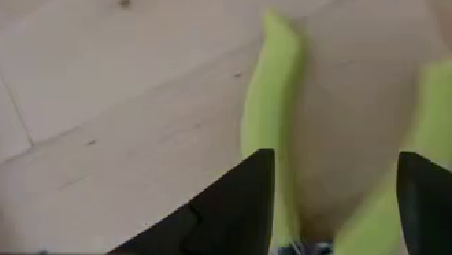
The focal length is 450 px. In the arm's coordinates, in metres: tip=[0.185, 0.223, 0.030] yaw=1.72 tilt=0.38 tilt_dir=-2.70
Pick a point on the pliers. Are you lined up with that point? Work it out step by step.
Pliers: at (277, 121)
Going straight down, the gripper lands at: (337, 151)
Error right in the picture ≈ -0.020 m
Error up in the picture ≈ 0.011 m
Picture right, in the arm's axes = (cos(yaw), sin(yaw)) = (cos(1.72), sin(1.72)) = (-0.149, 0.989)
Picture up, in the arm's axes = (-sin(yaw), cos(yaw)) = (-0.989, -0.149)
Move = error right × picture right + error up × picture up = -0.020 × (-0.149, 0.989) + 0.011 × (-0.989, -0.149) = (-0.008, -0.021) m
New position = tip + move = (0.185, 0.223) + (-0.008, -0.021) = (0.177, 0.202) m
Distance to move = √((-0.008)² + (-0.021)²) = 0.022 m
Lined up (within 0.02 m)? 0.022 ≥ 0.02, so no
